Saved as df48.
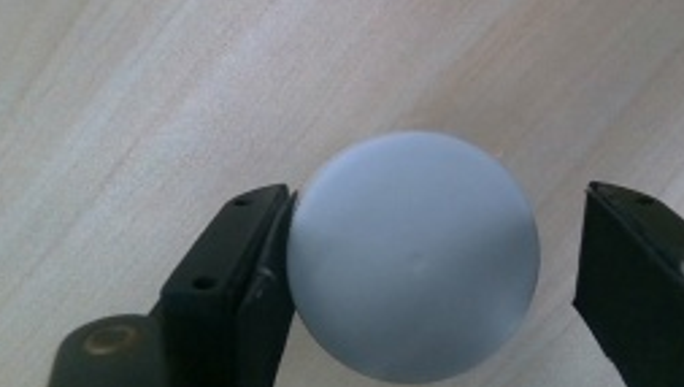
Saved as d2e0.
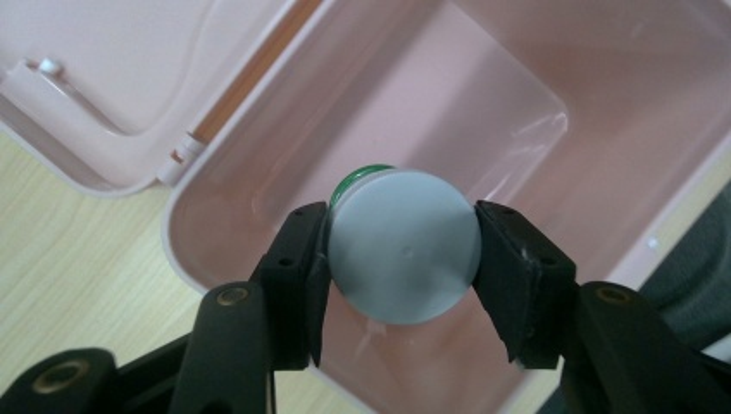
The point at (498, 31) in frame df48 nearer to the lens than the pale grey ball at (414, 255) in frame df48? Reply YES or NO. NO
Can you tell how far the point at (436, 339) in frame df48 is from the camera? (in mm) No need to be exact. 91
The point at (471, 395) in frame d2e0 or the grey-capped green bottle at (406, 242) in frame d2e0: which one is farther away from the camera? point at (471, 395) in frame d2e0
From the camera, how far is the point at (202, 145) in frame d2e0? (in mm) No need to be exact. 136
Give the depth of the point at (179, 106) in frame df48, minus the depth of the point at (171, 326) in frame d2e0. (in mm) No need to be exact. -126
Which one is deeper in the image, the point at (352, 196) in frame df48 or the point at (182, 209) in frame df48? point at (182, 209) in frame df48
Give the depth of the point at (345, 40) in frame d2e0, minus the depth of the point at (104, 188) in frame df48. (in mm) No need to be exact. 108
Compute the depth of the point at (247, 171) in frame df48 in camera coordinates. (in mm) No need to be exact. 143
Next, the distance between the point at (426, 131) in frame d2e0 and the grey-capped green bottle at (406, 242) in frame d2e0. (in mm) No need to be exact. 188
